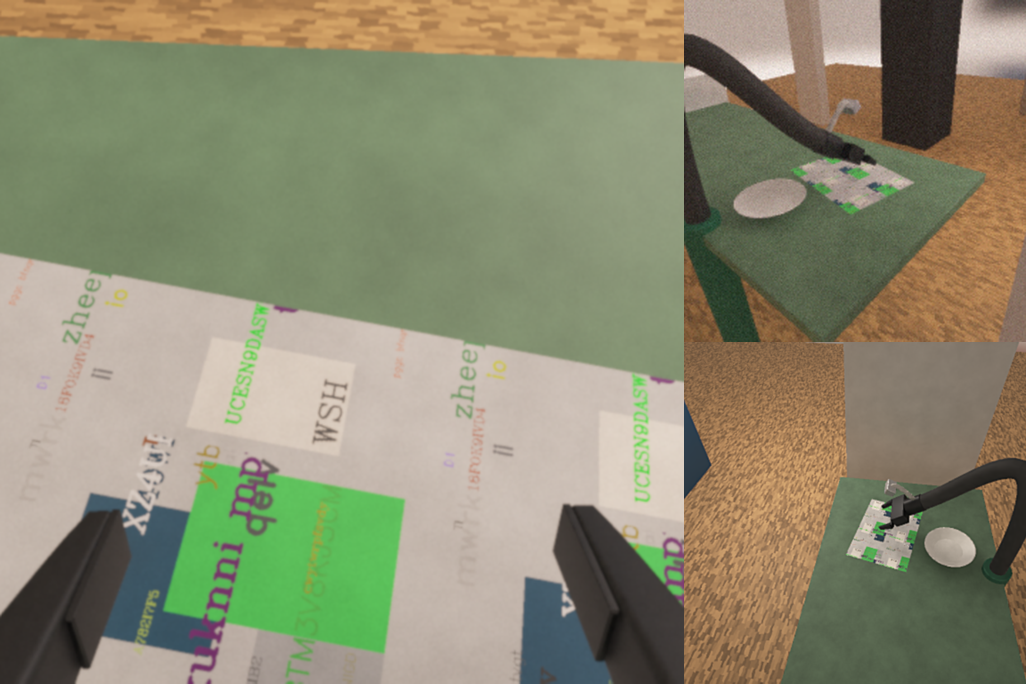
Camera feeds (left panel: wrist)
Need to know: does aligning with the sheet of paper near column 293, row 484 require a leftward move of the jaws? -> yes
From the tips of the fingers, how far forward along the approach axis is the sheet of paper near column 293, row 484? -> About 4 centimetres along the axis.
